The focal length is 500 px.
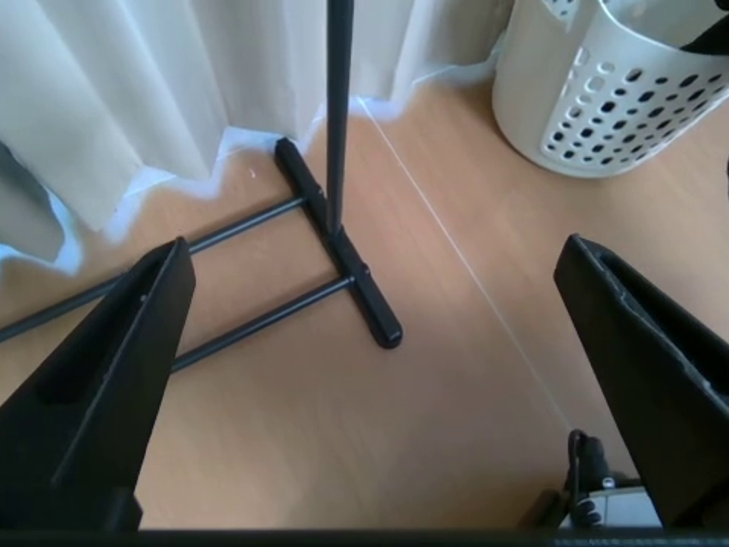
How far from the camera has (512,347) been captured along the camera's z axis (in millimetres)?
797

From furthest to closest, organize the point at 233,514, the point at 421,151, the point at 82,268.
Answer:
1. the point at 421,151
2. the point at 82,268
3. the point at 233,514

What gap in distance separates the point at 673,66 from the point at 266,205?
0.615 meters

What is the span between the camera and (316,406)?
0.741 meters

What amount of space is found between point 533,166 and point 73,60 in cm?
74.9

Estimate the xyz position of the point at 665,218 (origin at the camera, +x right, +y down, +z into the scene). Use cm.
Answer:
(53.3, -9.9, 90.4)

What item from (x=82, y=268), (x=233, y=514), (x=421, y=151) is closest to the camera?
(x=233, y=514)

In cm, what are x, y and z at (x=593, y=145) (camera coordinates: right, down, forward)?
(36.0, -20.4, 80.3)

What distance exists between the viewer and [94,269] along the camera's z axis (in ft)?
2.625

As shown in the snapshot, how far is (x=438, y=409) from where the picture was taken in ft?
2.469

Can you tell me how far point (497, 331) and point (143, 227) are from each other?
24.18 inches

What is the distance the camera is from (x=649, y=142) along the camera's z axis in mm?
796

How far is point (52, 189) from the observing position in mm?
651

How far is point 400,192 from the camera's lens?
2.912ft

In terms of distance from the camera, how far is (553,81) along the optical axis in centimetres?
73.6

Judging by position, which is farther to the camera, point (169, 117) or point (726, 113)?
point (726, 113)

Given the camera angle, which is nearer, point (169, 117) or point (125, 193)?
point (169, 117)

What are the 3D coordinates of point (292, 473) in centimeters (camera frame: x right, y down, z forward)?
(-10.4, 28.5, 70.5)

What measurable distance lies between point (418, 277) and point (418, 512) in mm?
354

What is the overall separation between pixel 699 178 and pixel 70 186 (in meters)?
1.063

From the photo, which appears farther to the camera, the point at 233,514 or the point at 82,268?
the point at 82,268

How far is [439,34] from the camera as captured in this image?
2.937 ft

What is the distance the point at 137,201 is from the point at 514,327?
0.670 meters
